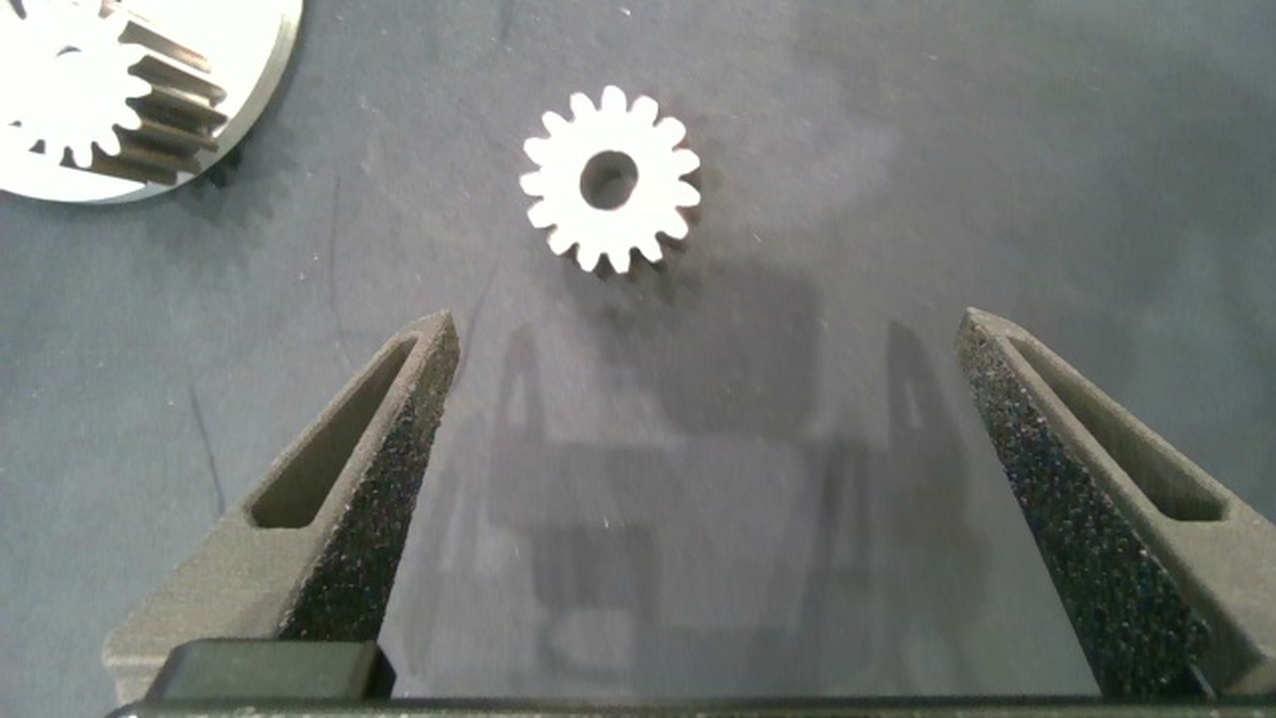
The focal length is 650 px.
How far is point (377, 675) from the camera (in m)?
0.062
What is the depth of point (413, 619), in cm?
19.3
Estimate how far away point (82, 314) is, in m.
0.196
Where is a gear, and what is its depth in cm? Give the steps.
Pixel: (609, 186)
Endpoints: (610, 86), (610, 264)
Size in pixels = 264 - 86 = 178 px
Real size ≈ 4.0 cm
Distance from the camera = focal length · real size / size in pixels = 650 · 4.0 / 178 = 14.6 cm
